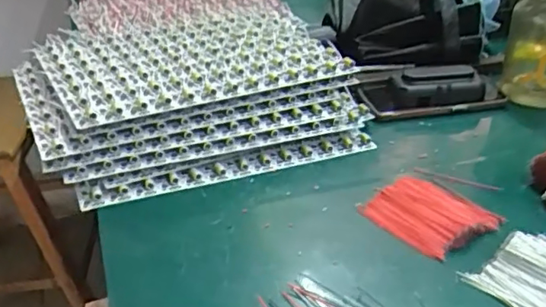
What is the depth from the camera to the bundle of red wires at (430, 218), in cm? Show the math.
Edge pixels: (358, 209), (503, 220)
Physical span across the view ≈ 12.3 cm
Span in the image = √((503 - 358)² + (220 - 209)²) = 145 px
Focal length ≈ 570 px
Depth = focal length · physical span / span in the image = 570 · 12.3 / 145 = 48.4 cm
